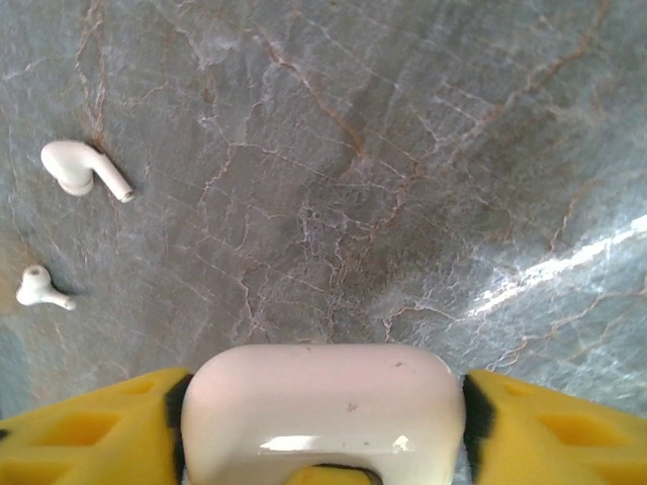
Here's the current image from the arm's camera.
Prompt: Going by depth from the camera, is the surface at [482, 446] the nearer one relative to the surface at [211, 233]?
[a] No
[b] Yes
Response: b

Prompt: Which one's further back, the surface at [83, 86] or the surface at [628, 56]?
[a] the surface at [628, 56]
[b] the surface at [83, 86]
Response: b

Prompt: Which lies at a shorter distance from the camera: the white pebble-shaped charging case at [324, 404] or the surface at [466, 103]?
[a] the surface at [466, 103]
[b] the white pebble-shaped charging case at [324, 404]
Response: b

